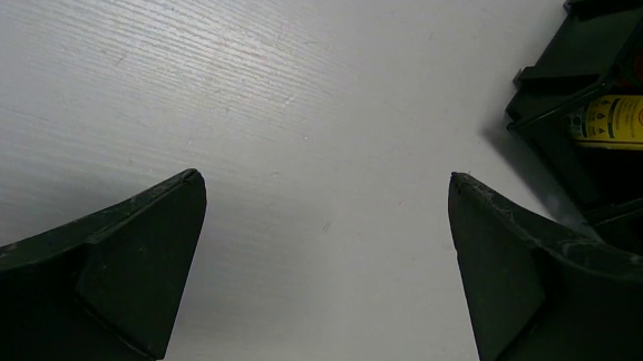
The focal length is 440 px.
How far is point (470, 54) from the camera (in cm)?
32.9
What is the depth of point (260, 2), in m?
0.254
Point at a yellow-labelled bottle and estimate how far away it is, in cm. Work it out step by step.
Location: (614, 122)
Endpoints: (633, 150), (634, 96)
Span in pixels = √((634 - 633)² + (150 - 96)²) = 54 px
True span ≈ 3.7 cm
Distance from the camera = focal length × true span / span in pixels = 440 × 3.7 / 54 = 30.1 cm
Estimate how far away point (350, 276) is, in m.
0.290
